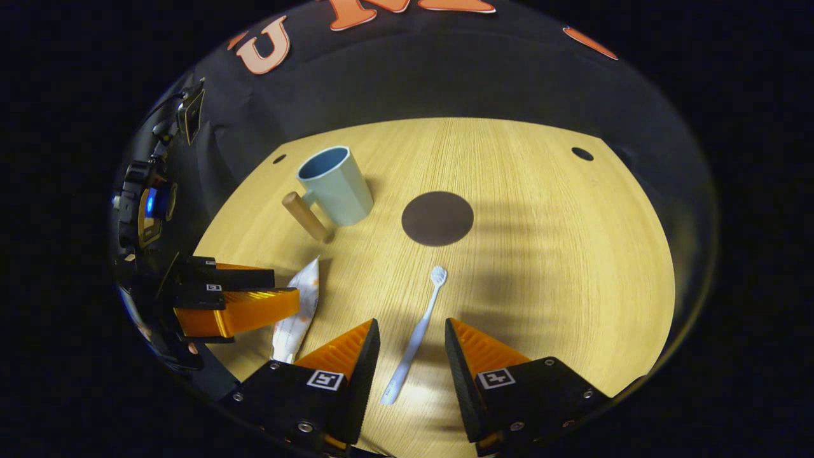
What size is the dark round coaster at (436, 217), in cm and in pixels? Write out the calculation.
Real size: about 9.6 cm
Edges: (402, 218), (473, 218)
Size in the image = 473 - 402 = 71 px
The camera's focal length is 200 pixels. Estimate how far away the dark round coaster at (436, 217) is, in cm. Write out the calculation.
Depth = focal length * real size / size in the image = 200 * 9.6 / 71 = 27.0 cm
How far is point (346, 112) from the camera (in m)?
0.47
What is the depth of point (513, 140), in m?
0.35
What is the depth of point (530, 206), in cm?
25.1
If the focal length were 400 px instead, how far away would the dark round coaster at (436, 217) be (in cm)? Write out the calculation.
Depth = focal length * real size / size in the image = 400 * 9.6 / 71 = 54.1 cm
